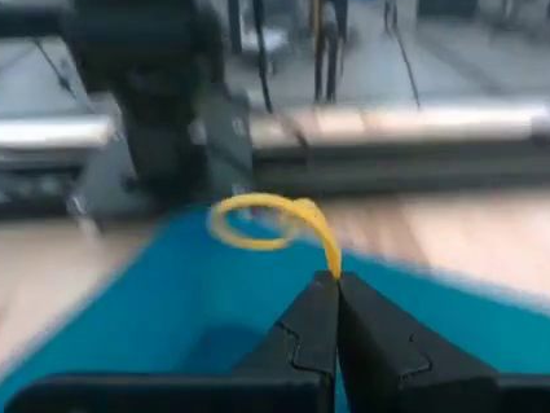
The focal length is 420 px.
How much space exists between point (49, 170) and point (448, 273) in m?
0.312

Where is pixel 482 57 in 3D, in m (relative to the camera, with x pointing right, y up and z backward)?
(1.734, 1.244, -3.433)

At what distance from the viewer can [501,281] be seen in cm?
25.1

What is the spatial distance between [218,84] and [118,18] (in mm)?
80

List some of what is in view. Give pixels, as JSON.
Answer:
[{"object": "yellow band", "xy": [269, 223]}, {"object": "teal bin", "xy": [140, 329]}]

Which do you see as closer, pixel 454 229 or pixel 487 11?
pixel 454 229

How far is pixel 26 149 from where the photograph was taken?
0.397m

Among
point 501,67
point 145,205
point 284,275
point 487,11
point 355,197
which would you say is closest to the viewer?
point 284,275

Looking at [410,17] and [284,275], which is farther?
[410,17]

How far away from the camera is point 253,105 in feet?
1.424

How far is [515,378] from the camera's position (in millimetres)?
34

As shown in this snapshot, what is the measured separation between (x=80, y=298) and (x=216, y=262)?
0.313ft

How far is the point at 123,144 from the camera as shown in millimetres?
348

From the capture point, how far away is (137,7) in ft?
0.770

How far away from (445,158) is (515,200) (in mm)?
65

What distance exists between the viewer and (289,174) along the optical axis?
0.338 m

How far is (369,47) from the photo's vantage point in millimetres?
3703

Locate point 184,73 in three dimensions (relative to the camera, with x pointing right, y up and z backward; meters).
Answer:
(-0.055, 0.081, -0.260)
